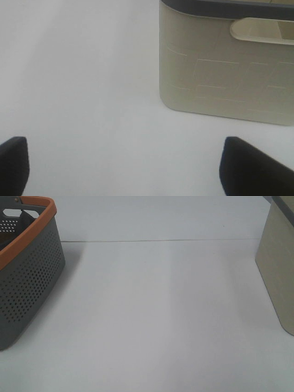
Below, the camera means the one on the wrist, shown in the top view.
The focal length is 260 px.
[request] From fingertips to the beige bin @ (220, 75), what's the distance? No need to be exact.
[reply] 9 inches.
